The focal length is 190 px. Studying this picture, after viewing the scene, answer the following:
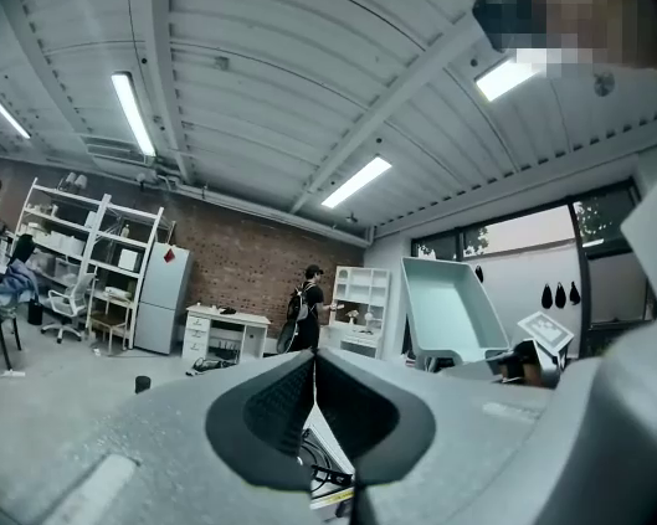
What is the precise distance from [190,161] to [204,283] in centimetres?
207.7

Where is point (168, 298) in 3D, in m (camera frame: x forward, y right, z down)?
(2.082, -2.209, 0.513)

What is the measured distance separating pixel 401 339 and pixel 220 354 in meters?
3.225

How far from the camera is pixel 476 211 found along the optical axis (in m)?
2.374

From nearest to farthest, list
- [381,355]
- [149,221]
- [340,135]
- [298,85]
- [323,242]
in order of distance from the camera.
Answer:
[298,85]
[340,135]
[149,221]
[381,355]
[323,242]

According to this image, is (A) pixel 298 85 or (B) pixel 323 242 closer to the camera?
(A) pixel 298 85

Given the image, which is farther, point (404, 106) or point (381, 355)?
point (381, 355)

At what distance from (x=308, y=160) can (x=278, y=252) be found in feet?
6.037

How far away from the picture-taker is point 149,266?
78.04 inches

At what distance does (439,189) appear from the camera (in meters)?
2.485

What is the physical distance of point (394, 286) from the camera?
3.523 meters

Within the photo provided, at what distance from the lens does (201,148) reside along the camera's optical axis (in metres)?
2.109

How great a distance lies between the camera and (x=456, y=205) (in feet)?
8.339

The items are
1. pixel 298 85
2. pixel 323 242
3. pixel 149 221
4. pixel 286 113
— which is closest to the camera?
pixel 298 85

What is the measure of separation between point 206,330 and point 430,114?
376.0 centimetres

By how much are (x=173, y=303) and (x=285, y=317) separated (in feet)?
6.464

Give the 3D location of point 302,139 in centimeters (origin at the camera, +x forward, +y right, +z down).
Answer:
(197.6, -29.7, -146.5)

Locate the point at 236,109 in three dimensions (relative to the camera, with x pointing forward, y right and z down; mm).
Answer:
(1550, -974, -1657)

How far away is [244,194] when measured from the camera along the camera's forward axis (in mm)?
3366

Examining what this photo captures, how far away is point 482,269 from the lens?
2.467m

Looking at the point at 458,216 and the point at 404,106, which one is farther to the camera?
the point at 458,216

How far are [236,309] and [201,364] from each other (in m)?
1.215

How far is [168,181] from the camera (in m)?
2.381
